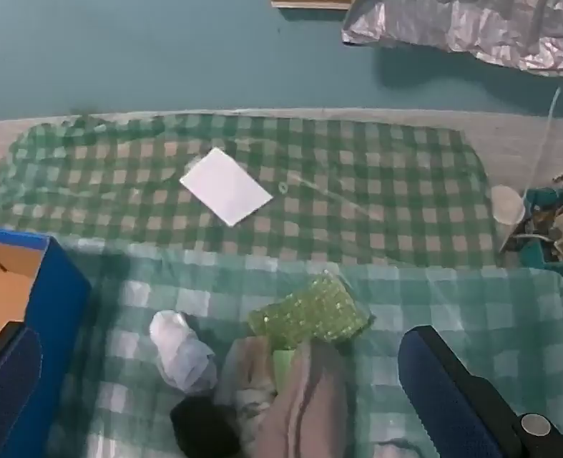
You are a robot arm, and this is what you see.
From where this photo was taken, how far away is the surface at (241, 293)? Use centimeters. 46.9 centimeters.
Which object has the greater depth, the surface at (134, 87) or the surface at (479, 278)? The surface at (134, 87).
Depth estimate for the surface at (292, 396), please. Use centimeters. 32.6 centimeters.
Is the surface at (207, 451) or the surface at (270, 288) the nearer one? The surface at (207, 451).
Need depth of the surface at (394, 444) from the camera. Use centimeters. 38.4 centimeters.
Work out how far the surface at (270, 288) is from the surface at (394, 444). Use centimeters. 21.1 centimeters.
